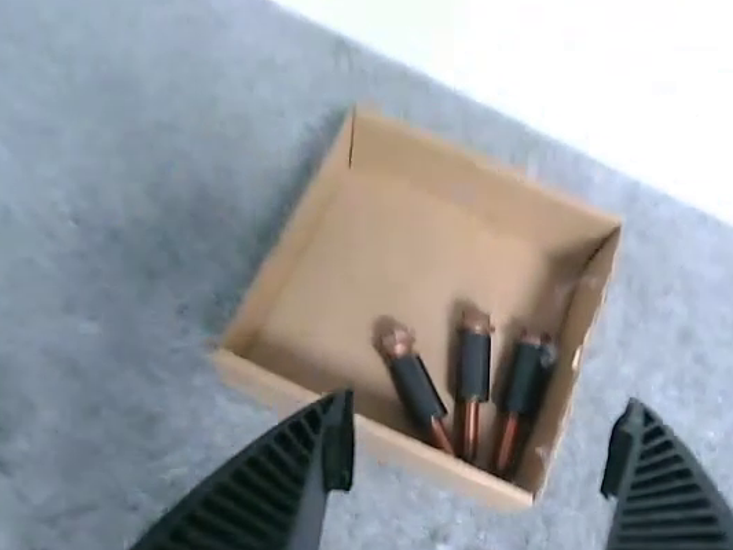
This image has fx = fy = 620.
**Question:** As seen in the photo, which lies farther from the camera: point (325, 263) or point (41, 513)?
A) point (325, 263)
B) point (41, 513)
**Answer:** A

**Question:** As seen in the photo, which lies farther from the camera: the box near (292, 281) or point (260, 530)?
A) point (260, 530)
B) the box near (292, 281)
**Answer:** B

**Question:** How far into the scene is point (572, 483), counting from the camera?
A) 12.0 inches
B) 40.7 inches
C) 22.1 inches
**Answer:** A

**Question:** How far is it from the box near (292, 281) over to point (325, 263)?
A) 0.8 inches
B) 0.4 inches
**Answer:** A

**Question:** Compute the depth of point (336, 157) in camera coordinates.
A) 21.9 inches
B) 12.9 inches
**Answer:** B

**Question:** Calculate the distance from point (572, 483) to point (41, 513).
A) 6.9 inches
B) 9.9 inches
**Answer:** B

**Question:** Would point (297, 303) be more than 19 inches from the camera in this shot?
A) No
B) Yes
**Answer:** A

**Question:** Tell me how far into the scene point (268, 312) sits, measured from the camera.
A) 13.0 inches
B) 41.1 inches
C) 23.1 inches
**Answer:** A

